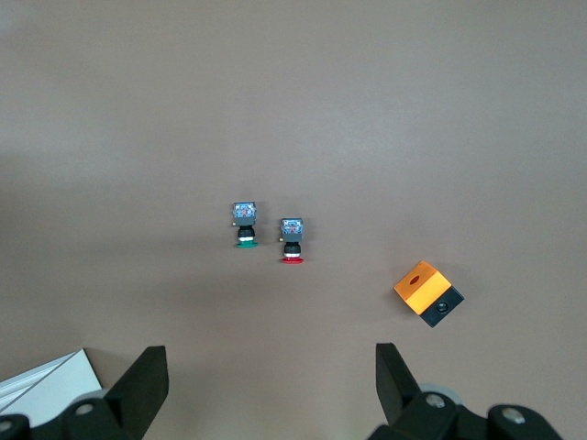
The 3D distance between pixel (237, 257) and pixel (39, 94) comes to 444 mm.
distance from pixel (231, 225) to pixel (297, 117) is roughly 221 mm
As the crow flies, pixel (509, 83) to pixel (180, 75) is 553 mm.
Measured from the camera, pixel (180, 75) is 600 mm away.
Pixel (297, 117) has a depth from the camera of 604 mm.
